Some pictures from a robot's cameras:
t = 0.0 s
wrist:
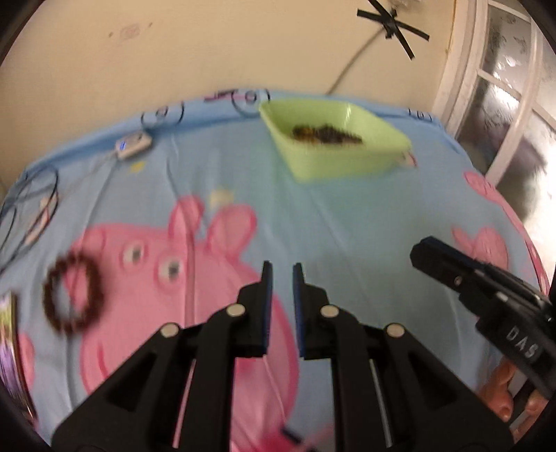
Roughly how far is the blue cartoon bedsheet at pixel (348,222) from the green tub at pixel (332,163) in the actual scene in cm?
About 6.2 centimeters apart.
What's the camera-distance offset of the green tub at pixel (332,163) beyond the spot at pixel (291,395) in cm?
About 11.0 centimeters further away.
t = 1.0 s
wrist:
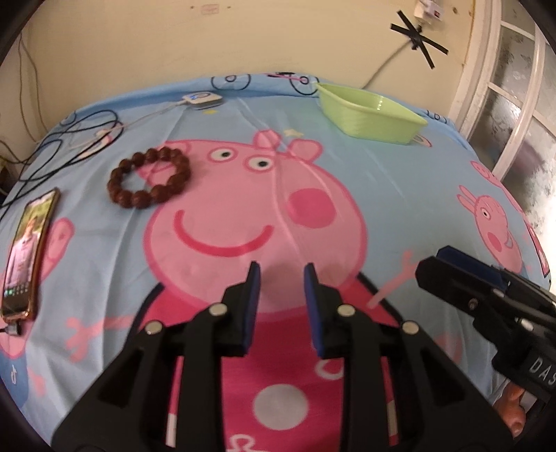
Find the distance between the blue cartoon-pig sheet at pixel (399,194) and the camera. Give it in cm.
Somewhere near 20.6 centimeters.
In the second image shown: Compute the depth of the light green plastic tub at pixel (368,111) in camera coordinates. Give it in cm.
That's 24.5 centimeters.
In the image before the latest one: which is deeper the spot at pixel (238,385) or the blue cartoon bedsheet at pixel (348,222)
The blue cartoon bedsheet at pixel (348,222).
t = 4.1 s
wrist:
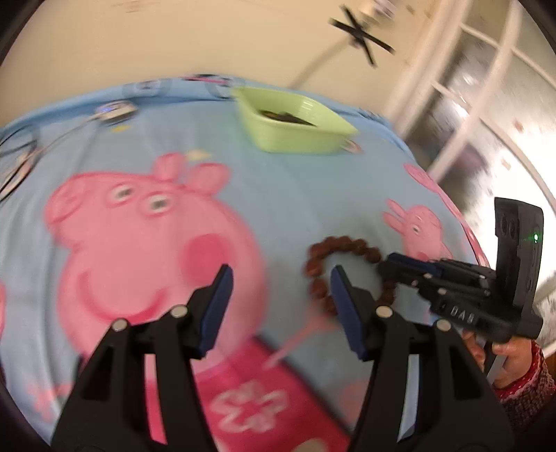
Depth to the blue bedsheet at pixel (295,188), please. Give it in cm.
24.7 centimeters, roughly.
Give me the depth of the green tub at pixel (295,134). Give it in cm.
26.0 centimeters, roughly.
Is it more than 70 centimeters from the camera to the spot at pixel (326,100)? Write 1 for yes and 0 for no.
0
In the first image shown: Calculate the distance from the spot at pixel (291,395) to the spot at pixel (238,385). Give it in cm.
They're about 3.4 centimeters apart.
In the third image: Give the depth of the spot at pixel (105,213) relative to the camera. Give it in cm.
It's about 14.9 centimeters away.
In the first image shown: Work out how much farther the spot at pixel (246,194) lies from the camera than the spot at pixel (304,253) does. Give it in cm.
Looks like 4.2 centimeters.
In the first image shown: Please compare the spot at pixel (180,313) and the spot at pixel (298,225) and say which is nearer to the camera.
the spot at pixel (180,313)
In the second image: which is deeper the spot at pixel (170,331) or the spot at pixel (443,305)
The farther one is the spot at pixel (443,305).
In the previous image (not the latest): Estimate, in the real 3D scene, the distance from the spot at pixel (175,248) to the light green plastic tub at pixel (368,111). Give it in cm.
approx 27.7 centimeters
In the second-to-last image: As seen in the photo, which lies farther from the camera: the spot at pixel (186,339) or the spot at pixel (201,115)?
The spot at pixel (201,115), by depth.
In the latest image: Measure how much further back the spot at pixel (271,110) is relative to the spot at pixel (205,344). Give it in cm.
31.0 centimeters more distance.
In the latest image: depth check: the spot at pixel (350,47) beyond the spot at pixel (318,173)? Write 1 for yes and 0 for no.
1
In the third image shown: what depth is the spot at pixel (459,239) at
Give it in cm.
Depth: 30.7 centimeters.
